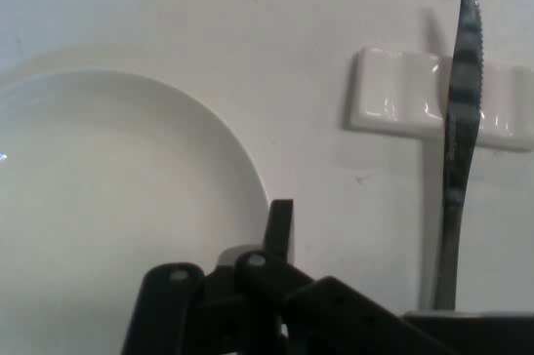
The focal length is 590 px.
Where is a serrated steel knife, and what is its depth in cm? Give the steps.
Pixel: (459, 140)
Opposite edges: (444, 141), (475, 144)
Size in pixels = sqrt((475 - 444)^2 + (144 - 141)^2) = 31 px
Actual size: about 1.6 cm
Depth = focal length * actual size / size in pixels = 590 * 1.6 / 31 = 30.5 cm
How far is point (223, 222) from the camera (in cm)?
28.6
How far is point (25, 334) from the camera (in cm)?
27.6
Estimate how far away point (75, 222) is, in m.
0.288
